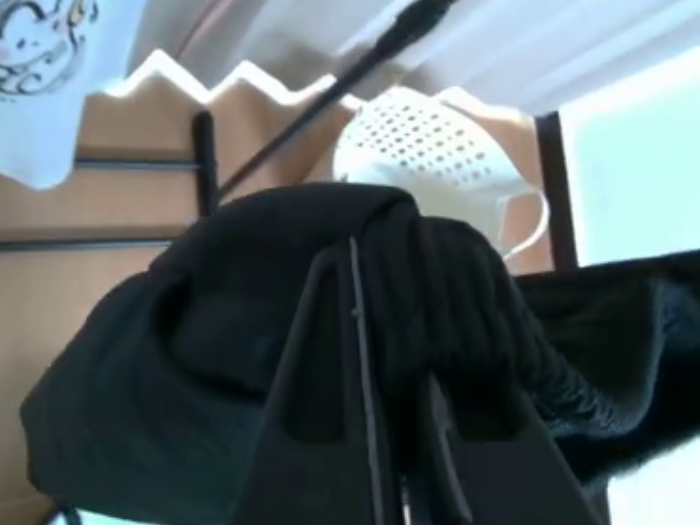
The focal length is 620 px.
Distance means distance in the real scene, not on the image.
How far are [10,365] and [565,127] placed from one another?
4.752 ft

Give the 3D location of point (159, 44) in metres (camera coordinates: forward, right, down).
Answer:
(1.198, -0.368, -0.422)

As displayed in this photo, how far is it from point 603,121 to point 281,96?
2.688 feet

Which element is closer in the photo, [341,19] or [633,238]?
[341,19]

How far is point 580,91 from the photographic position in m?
1.60

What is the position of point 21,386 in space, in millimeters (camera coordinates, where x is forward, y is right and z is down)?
(1074, -583, 221)

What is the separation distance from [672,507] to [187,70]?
4.739 ft

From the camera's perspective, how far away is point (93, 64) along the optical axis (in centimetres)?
68.0

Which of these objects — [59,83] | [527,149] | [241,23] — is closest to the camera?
[59,83]

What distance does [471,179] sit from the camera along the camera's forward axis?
1367 mm

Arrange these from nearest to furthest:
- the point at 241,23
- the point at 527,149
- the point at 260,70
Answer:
the point at 241,23
the point at 260,70
the point at 527,149

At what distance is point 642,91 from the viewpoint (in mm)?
1502

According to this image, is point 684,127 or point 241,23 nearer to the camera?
point 241,23

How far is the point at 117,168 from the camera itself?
1202mm

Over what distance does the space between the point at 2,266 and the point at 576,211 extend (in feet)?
4.44

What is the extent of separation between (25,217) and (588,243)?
4.299ft

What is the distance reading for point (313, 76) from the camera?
4.597 feet

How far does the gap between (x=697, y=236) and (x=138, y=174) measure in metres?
1.20

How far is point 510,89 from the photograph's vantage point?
157.0cm

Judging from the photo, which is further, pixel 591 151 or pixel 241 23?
pixel 591 151

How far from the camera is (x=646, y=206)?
147.6cm

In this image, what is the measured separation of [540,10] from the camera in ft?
3.86

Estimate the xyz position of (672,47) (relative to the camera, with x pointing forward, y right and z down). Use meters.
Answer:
(1.378, 0.706, -0.469)
